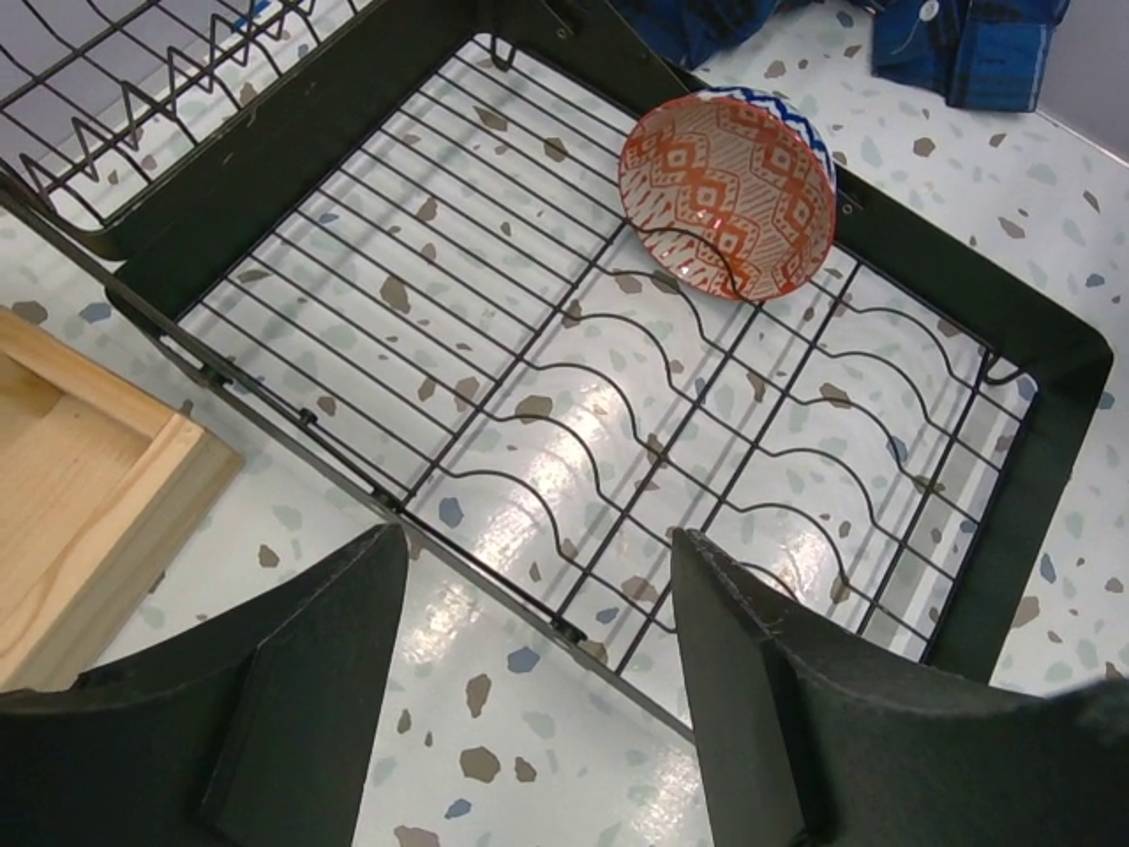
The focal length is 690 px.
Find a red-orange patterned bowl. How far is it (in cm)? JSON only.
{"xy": [715, 172], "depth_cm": 35.3}
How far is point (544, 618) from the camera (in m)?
0.337
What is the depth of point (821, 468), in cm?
38.3
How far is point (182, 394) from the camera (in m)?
0.353
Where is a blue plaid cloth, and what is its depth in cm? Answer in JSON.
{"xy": [978, 53], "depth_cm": 47.0}
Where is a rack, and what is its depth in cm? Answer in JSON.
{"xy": [436, 307], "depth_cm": 38.6}
